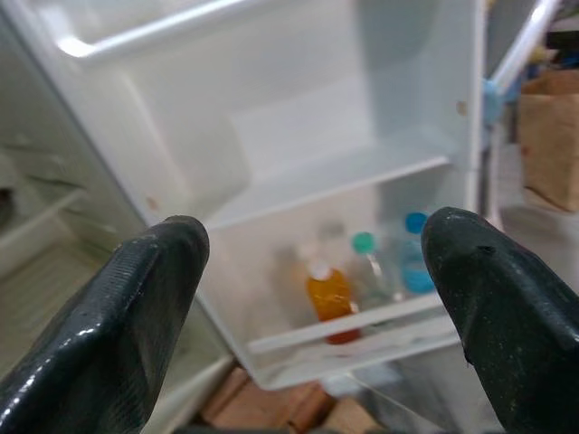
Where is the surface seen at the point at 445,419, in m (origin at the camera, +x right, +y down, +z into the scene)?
(0.325, 0.428, 0.772)

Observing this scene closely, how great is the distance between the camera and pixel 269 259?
1.770ft

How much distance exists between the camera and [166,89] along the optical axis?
15.27 inches

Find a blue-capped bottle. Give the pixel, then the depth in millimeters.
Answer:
[413,263], 534 millimeters

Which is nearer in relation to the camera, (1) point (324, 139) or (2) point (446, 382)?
(1) point (324, 139)

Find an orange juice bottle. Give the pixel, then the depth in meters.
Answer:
(330,298), 0.530 meters

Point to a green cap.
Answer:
(364, 244)

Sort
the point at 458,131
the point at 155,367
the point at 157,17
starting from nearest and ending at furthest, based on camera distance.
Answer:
the point at 155,367 < the point at 157,17 < the point at 458,131

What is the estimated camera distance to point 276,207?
1.368 feet

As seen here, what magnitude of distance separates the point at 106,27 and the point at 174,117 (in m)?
0.120

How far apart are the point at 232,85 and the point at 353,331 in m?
0.393

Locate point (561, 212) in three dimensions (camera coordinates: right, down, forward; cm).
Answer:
(82.6, -1.2, 112.2)

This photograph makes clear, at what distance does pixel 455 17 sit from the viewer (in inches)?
12.66

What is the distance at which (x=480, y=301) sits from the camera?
0.074 metres

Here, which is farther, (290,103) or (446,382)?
(446,382)

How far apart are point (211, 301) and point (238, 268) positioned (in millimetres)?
79

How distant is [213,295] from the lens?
0.480m

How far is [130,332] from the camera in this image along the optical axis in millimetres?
61

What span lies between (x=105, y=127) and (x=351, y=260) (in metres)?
0.356

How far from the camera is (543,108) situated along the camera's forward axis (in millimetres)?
1034
